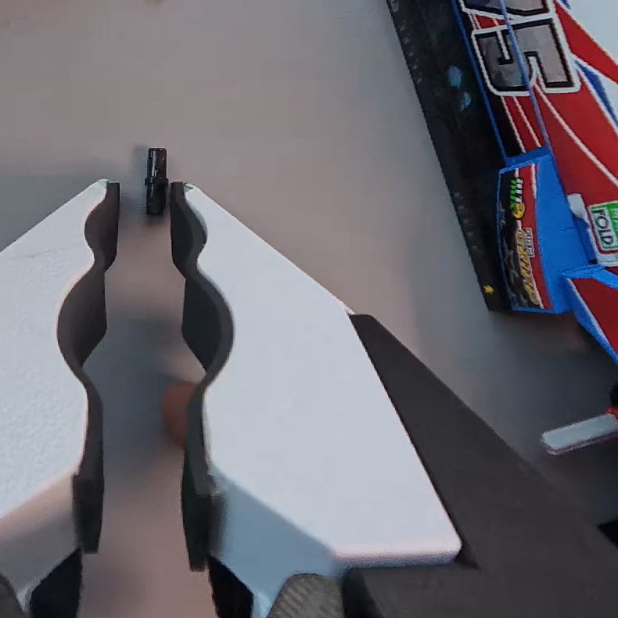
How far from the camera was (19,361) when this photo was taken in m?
0.079

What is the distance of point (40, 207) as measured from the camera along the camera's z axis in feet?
0.464

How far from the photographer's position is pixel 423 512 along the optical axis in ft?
0.244

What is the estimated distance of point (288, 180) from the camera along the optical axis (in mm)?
157

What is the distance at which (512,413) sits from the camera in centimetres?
17.3

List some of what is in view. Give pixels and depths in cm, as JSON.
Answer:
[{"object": "small black pin", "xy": [155, 180], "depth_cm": 14.3}]

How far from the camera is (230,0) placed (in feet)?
0.494
